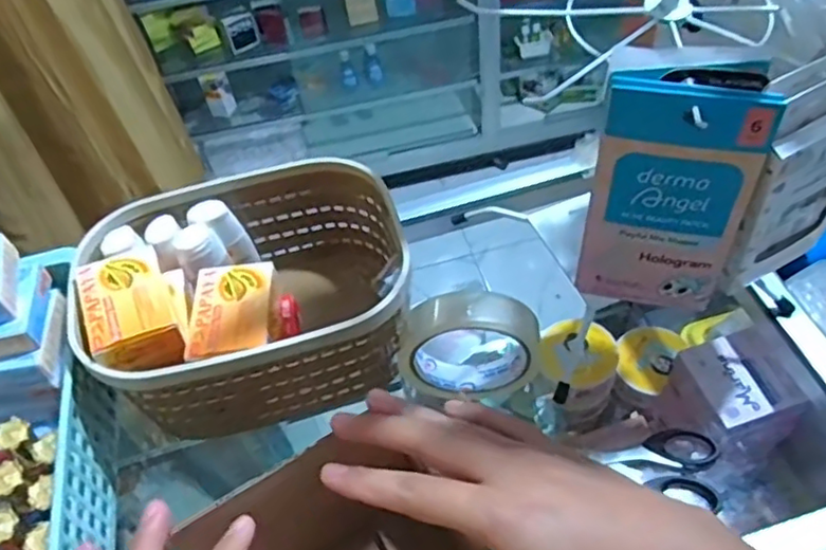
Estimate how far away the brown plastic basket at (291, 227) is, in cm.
48.4
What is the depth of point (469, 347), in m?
0.444
